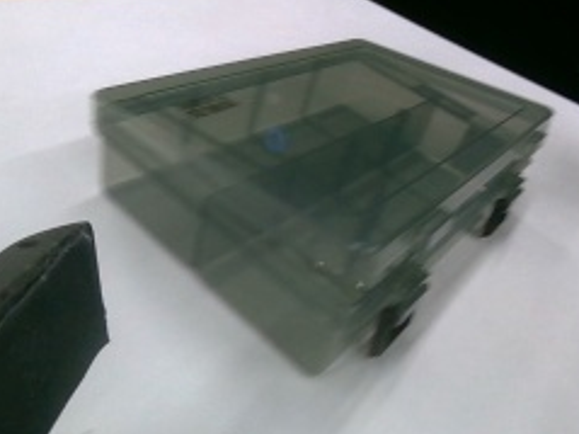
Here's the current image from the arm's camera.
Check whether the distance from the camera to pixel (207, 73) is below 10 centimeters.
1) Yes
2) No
2
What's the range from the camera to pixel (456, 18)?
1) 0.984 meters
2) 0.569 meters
1
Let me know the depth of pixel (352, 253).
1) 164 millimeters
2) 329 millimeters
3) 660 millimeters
1
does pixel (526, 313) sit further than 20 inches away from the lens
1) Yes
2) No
2
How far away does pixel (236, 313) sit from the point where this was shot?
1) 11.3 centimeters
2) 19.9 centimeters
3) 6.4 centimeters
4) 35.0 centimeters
2
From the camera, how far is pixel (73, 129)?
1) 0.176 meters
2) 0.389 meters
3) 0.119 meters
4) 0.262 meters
4
